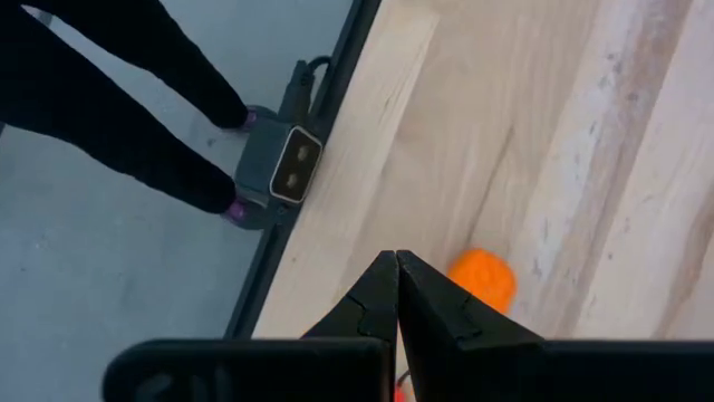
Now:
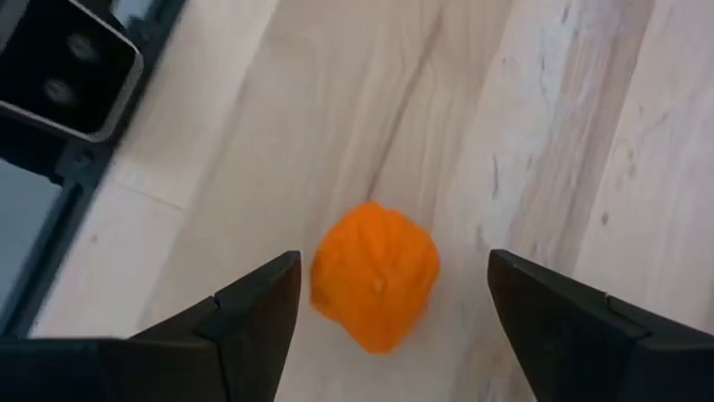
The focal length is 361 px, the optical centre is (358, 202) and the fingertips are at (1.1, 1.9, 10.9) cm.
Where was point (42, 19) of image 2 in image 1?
[293, 145]
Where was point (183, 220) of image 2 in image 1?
[352, 250]
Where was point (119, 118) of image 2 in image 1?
[308, 187]
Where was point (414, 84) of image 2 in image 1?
[496, 170]
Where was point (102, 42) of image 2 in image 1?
[309, 148]
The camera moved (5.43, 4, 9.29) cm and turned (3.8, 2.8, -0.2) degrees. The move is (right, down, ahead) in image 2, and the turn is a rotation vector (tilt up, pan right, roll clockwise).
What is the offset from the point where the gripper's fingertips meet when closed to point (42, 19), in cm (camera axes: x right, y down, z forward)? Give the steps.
In image 1: (293, 145)
Lens distortion: small
Corrected for the turn = (293, 145) rotated by (-3.8, -2.8, 0.2) degrees = (275, 169)
Disparity in x = 275 - 42 = 233 px
Pixels from centre = 275 - 358 = -83 px
Depth = (focal length * move right - pixels from centre * move ahead) / disparity = (361 * 5.43 - (-83) * 9.29) / 233 = (1960.23 - (-771.07)) / 233 = 2731.3 / 233 = 11.7 cm
Right of the camera: about -10.4 cm
Down from the camera: about -6.0 cm
From the fingertips = (right, down, depth) - fingertips = (-10.4, -6.0, 11.7) - (1.1, 1.9, 10.9) = (-11.5, -7.9, 0.8) cm
Would the fingertips close on that exact spot? no
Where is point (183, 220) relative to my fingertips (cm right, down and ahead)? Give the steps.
In image 1: (352, 250)
Lens distortion: small
Corrected for the turn = (352, 250) rotated by (-3.8, -2.8, 0.2) degrees = (334, 275)
Disparity in x = 334 - 183 = 151 px
Pixels from centre = 334 - 358 = -24 px
Depth = (focal length * move right - pixels from centre * move ahead) / disparity = (361 * 5.43 - (-24) * 9.29) / 151 = (1960.23 - (-222.96)) / 151 = 2183.19 / 151 = 14.5 cm
Right of the camera = (x - centre x) * depth / focal length = (183 - 358) * 14.5 / 361 = -7.0 cm
Down from the camera = (y - centre y) * depth / focal length = (220 - 202) * 14.5 / 361 = 0.7 cm
From the fingertips = (right, down, depth) - fingertips = (-7.0, 0.7, 14.5) - (1.1, 1.9, 10.9) = (-8.1, -1.2, 3.6) cm
Would the fingertips close on that exact spot? no
